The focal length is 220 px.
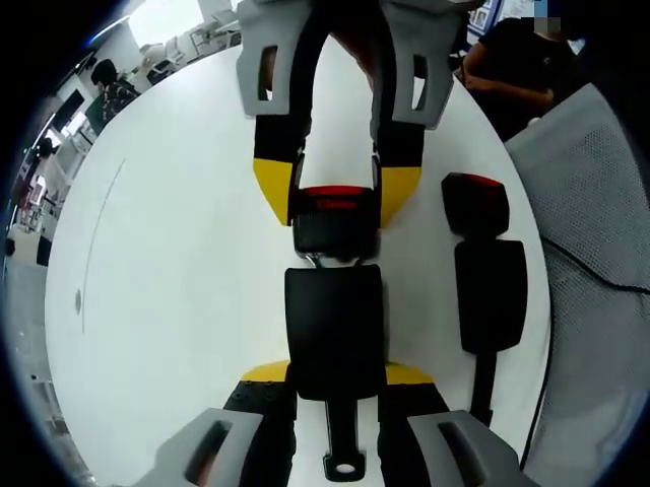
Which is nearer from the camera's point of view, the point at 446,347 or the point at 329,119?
the point at 446,347

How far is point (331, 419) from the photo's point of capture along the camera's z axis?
90mm

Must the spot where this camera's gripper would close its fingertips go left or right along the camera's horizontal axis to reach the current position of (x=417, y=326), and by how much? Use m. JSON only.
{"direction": "right", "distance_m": 0.050}

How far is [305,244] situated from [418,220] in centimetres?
8.2

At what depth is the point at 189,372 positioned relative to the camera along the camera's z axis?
0.116m

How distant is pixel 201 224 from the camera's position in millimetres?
145

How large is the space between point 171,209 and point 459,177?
235 millimetres

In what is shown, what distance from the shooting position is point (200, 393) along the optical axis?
112 mm

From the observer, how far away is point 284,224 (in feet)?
0.411

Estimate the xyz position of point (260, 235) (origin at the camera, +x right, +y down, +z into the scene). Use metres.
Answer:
(-0.049, -0.016, 0.141)

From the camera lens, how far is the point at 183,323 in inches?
4.93

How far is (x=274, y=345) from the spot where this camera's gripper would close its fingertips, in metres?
0.040

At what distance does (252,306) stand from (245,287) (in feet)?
0.045

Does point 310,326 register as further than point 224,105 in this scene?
No

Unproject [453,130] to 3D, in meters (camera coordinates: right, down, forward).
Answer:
(0.125, -0.134, 0.170)

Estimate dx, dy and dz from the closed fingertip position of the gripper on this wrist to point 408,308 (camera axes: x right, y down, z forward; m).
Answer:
(0.044, -0.027, 0.011)

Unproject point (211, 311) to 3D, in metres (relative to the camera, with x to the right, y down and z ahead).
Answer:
(-0.083, 0.036, 0.128)

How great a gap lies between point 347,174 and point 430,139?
93 mm

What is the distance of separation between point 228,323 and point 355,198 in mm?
113

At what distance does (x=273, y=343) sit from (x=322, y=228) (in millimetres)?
76

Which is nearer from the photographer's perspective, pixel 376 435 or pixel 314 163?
pixel 376 435

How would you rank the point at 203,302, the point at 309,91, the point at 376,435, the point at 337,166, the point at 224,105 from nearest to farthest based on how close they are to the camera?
the point at 309,91, the point at 376,435, the point at 203,302, the point at 337,166, the point at 224,105

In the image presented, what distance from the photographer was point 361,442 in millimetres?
104

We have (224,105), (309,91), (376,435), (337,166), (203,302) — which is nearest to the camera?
(309,91)

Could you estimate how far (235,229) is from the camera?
0.143m

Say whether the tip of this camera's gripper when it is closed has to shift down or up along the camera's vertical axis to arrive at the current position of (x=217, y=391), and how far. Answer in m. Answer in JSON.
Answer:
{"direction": "down", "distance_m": 0.033}

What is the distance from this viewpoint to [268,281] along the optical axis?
0.436 ft
